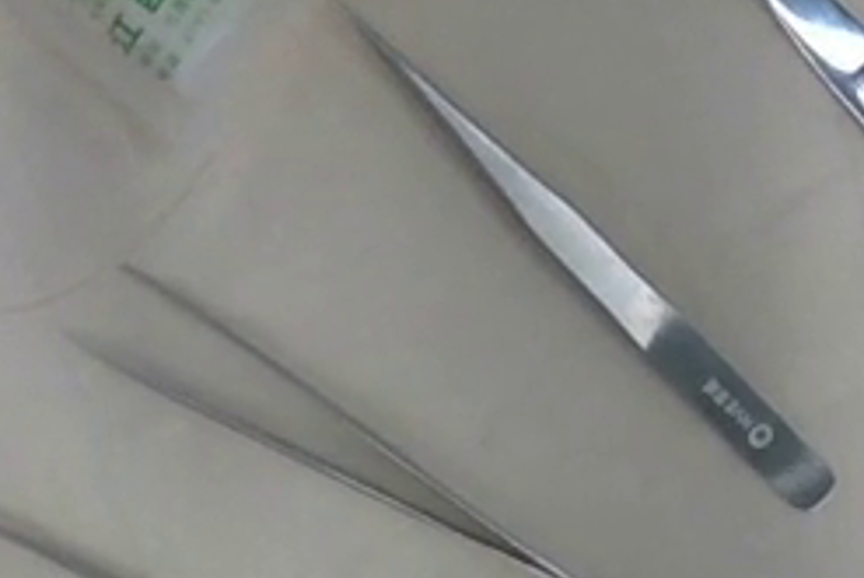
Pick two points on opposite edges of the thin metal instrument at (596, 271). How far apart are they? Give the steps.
Actual size ~ 12.2 cm
Edges: (368, 43), (823, 498)
Size in the image = sqrt((823 - 368)**2 + (498 - 43)**2) = 643 px
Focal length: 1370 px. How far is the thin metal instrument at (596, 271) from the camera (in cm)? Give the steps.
Distance = focal length * actual size / size in the image = 1370 * 12.2 / 643 = 26.0 cm
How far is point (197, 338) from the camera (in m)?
0.252
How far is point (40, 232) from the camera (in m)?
0.245
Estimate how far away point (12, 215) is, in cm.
24.4
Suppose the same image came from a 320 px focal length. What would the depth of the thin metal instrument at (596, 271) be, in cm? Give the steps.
Distance = focal length * actual size / size in the image = 320 * 12.2 / 643 = 6.1 cm
